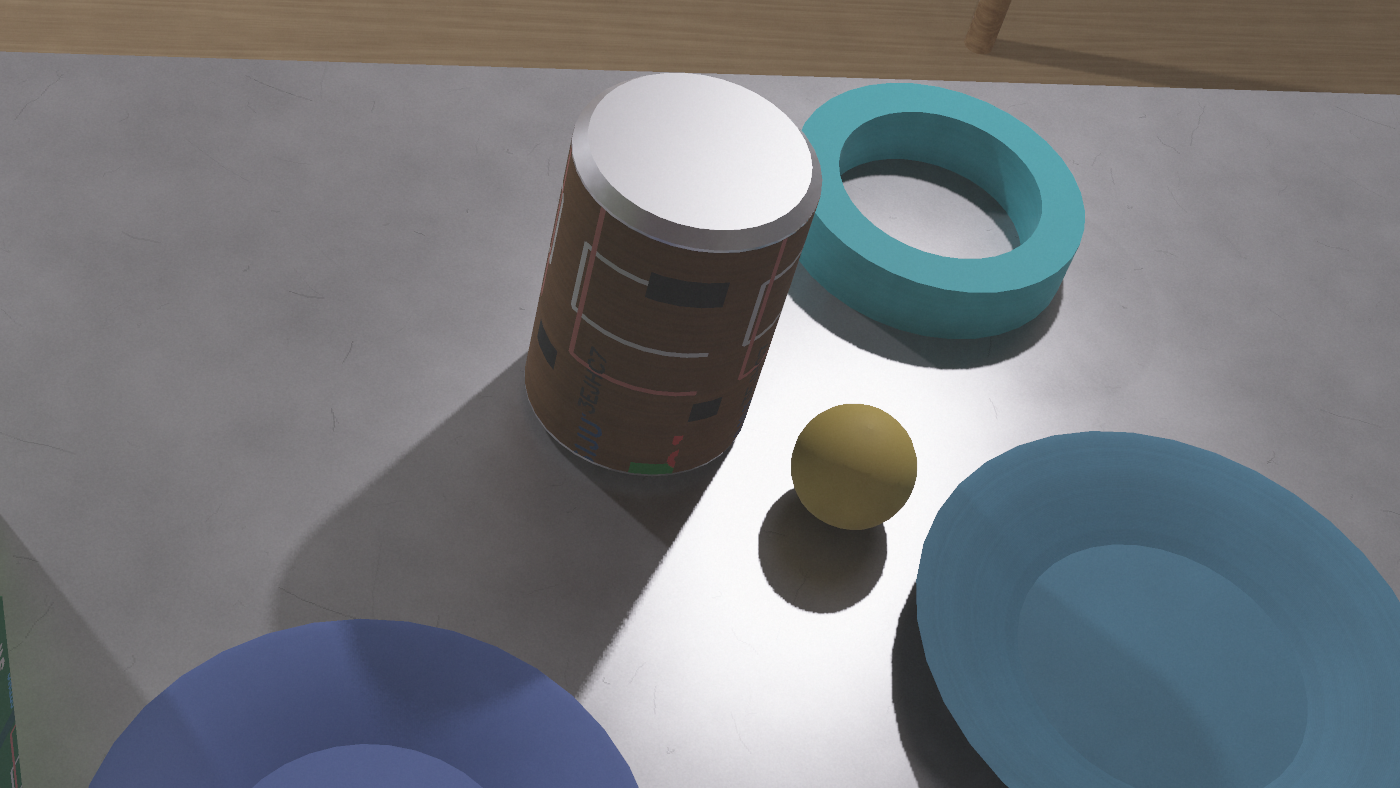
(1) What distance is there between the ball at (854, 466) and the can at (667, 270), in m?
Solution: 0.09 m.
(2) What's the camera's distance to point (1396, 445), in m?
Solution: 0.71 m.
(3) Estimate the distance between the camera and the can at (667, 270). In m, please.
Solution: 0.56 m.
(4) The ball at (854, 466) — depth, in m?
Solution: 0.61 m.
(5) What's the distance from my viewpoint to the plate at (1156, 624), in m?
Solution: 0.63 m.
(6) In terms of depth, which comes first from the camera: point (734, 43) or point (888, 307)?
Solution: Point (888, 307).
